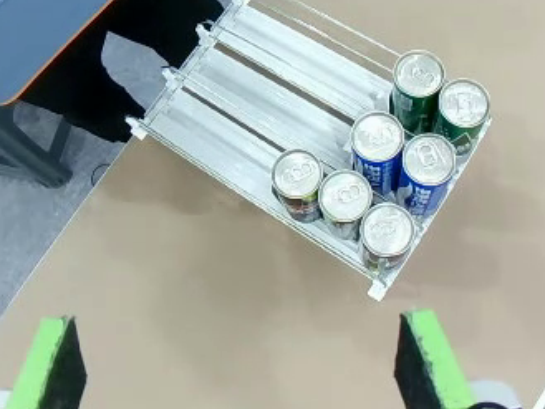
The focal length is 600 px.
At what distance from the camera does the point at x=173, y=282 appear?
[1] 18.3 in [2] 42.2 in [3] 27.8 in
3
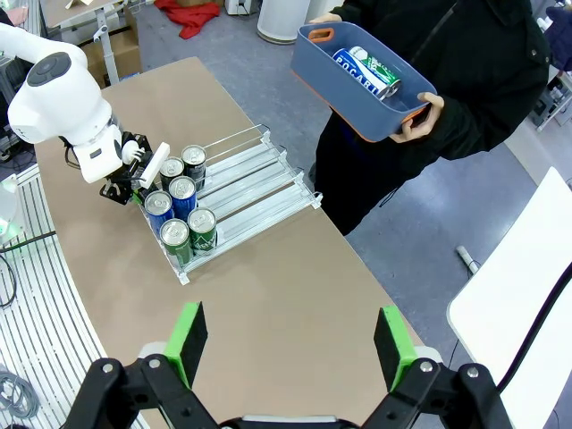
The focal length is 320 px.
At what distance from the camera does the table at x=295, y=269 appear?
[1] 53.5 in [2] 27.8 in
2
